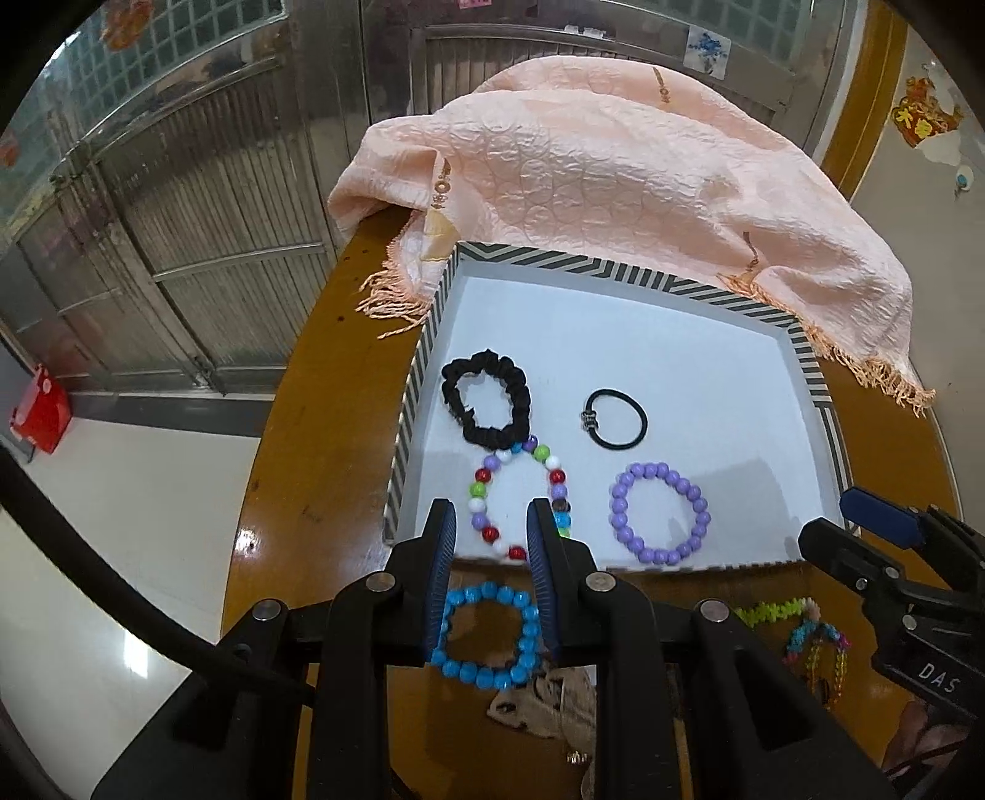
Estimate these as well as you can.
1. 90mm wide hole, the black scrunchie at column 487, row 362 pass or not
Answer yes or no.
yes
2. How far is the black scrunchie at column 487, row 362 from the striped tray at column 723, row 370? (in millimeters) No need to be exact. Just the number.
198
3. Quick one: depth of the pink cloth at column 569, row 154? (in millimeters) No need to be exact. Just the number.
260
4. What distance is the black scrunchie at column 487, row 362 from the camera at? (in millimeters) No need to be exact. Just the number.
248
